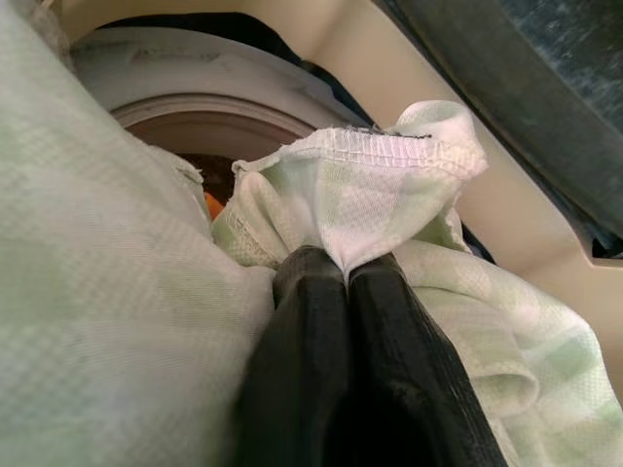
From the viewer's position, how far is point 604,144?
27.3 centimetres

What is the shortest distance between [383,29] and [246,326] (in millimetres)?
314

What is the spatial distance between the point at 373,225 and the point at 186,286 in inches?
1.50

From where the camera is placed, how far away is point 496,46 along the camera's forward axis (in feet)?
0.926

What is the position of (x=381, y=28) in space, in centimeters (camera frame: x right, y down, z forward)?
(5.6, -16.3, 31.8)

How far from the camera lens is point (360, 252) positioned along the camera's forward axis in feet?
0.254

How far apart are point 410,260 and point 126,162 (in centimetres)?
6.5

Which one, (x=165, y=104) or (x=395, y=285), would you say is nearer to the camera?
(x=395, y=285)

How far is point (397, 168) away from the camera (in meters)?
0.078

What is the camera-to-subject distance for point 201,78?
0.334 m

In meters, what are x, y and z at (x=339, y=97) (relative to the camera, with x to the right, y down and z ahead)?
(0.028, -0.132, 0.394)

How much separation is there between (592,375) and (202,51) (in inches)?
13.36

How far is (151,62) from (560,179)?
0.330 m

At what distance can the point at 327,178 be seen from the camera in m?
0.083

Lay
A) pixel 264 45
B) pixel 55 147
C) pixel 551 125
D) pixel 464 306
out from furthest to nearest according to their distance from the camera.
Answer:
pixel 264 45 > pixel 551 125 > pixel 464 306 > pixel 55 147

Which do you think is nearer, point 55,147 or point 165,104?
point 55,147

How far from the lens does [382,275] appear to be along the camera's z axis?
7.1cm

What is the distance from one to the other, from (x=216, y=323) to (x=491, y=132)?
31.1cm

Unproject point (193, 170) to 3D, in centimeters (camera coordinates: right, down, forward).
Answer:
(-3.9, -1.9, 12.9)

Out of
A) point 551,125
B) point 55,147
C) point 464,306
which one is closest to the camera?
point 55,147

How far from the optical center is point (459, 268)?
4.01 inches

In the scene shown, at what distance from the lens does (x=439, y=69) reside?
0.317 m
